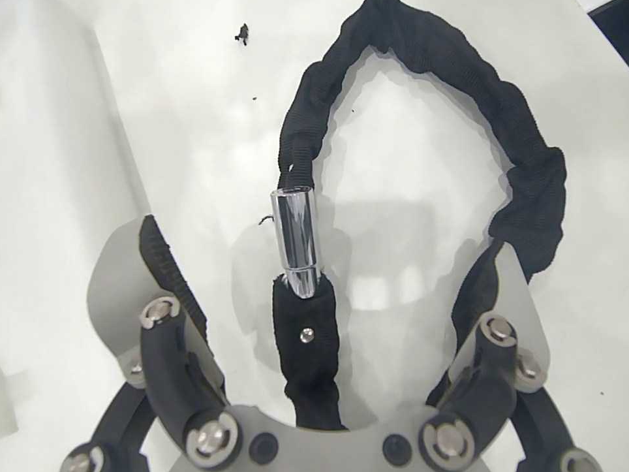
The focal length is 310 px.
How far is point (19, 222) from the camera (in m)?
0.16
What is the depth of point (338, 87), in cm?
16.9
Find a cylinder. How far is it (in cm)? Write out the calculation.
Position in the image: (295, 205)
Edge pixels: (292, 188), (305, 298)
Size in pixels = √((305 − 292)² + (298 − 188)²) = 111 px
Physical size ≈ 5.0 cm
Distance from the camera = focal length × physical size ÷ size in pixels = 310 × 5.0 ÷ 111 = 14.0 cm
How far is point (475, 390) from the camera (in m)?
0.07
